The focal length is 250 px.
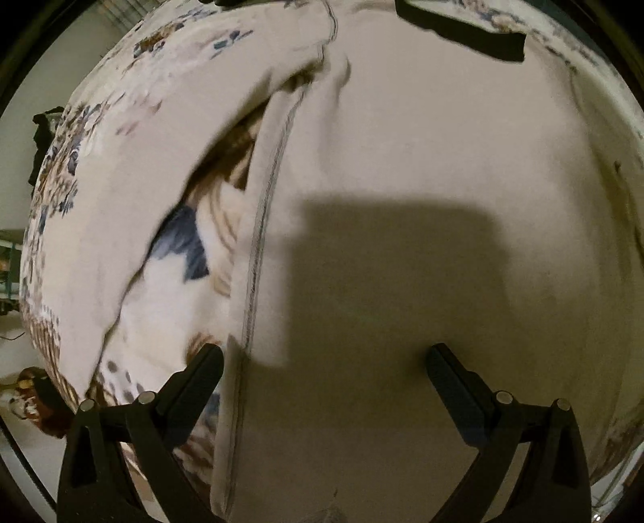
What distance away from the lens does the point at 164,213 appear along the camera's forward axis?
142mm

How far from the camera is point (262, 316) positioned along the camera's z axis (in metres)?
0.123

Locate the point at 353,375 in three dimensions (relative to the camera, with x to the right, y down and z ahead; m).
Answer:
(0.015, 0.053, 0.114)

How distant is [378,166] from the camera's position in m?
0.125

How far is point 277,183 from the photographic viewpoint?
0.129 m

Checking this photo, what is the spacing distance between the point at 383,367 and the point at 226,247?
0.108 meters

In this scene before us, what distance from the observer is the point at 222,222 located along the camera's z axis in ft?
0.449

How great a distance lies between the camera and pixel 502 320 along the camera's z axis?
0.345ft

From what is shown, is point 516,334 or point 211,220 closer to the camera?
point 516,334

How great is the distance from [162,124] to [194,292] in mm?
167

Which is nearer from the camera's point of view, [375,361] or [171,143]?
[375,361]

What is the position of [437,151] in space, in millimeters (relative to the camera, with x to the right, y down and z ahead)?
(68, -70, 122)

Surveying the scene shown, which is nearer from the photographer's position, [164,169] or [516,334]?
[516,334]

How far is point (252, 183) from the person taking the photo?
0.130 meters

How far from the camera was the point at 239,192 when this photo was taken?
13.7 cm

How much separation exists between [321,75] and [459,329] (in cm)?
19.1

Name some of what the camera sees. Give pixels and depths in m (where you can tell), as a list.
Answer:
- patterned bedspread [79,169]
- cream-coloured garment [401,160]: 0.124 m

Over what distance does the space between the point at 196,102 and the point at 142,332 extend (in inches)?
7.34
